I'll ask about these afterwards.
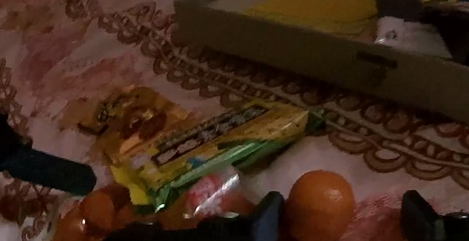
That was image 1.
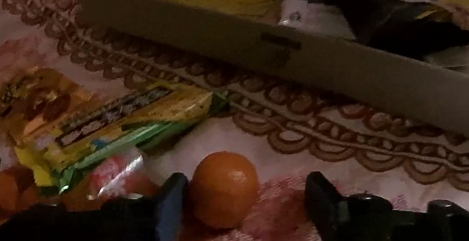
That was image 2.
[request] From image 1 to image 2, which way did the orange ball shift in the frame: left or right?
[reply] left
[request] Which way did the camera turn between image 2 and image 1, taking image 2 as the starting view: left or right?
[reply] left
